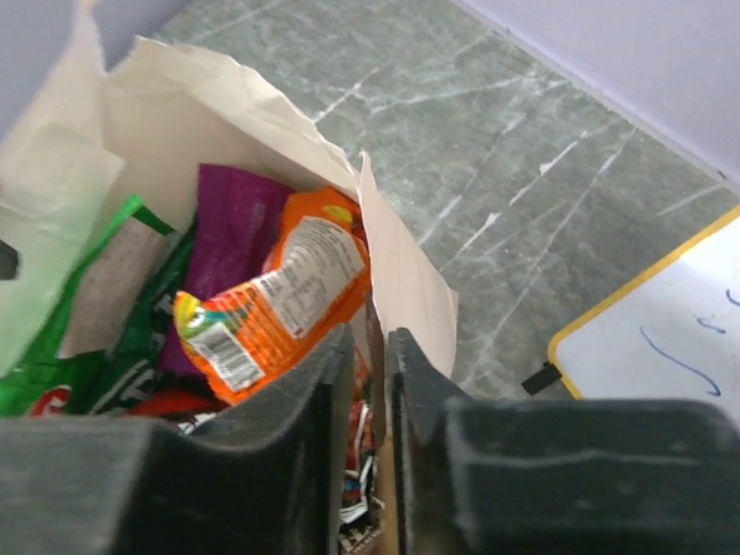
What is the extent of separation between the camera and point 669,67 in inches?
15.97

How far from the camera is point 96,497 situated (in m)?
0.03

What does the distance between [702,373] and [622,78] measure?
0.29m

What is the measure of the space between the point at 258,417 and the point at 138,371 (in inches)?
9.70

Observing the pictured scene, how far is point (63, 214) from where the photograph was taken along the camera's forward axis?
0.777ft

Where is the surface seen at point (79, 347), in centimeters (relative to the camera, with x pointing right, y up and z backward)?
(-15.6, -3.7, -27.0)

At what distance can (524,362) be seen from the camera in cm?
42.4

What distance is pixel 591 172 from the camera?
1.511 ft

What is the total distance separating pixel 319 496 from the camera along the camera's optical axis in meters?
0.08

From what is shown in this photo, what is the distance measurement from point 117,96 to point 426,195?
306 mm

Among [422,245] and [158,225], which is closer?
[158,225]

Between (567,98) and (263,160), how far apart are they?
13.65 inches

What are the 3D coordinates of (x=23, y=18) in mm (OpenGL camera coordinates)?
(-400, 300, -581)

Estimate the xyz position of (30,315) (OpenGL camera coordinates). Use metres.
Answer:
(-0.161, -0.018, -0.239)

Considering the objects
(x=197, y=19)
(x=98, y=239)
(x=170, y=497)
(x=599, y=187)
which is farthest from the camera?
(x=197, y=19)

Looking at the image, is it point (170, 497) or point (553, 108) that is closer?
point (170, 497)

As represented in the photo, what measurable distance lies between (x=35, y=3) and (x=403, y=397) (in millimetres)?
712

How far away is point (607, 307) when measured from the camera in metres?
0.36

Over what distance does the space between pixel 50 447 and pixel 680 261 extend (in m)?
0.38

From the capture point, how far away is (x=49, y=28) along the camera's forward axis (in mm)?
604

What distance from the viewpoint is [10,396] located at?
0.24m

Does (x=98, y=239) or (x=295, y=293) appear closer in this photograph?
(x=295, y=293)

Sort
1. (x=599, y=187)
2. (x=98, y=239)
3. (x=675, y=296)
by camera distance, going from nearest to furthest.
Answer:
(x=98, y=239)
(x=675, y=296)
(x=599, y=187)
